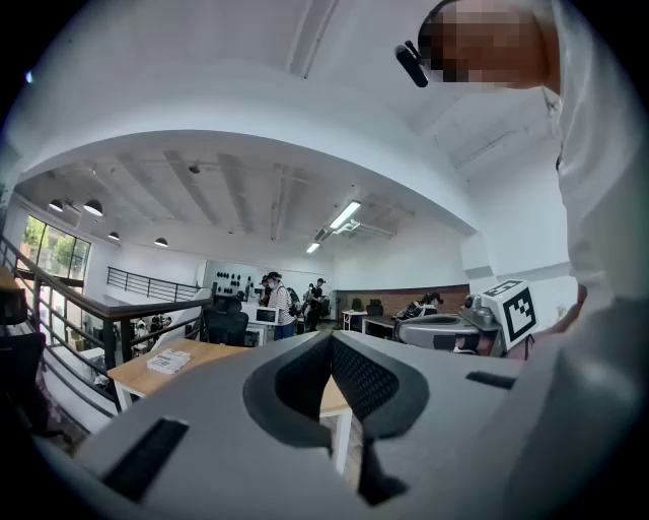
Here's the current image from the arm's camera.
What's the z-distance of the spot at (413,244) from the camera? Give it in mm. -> Around 3122 millimetres.
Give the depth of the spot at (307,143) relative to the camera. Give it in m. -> Around 0.869 metres.
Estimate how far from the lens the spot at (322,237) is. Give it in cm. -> Around 421.5 centimetres.
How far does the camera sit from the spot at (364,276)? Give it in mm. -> Around 4761 millimetres.
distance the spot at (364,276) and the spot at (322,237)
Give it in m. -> Around 1.838 metres.
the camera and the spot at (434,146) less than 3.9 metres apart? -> Yes.
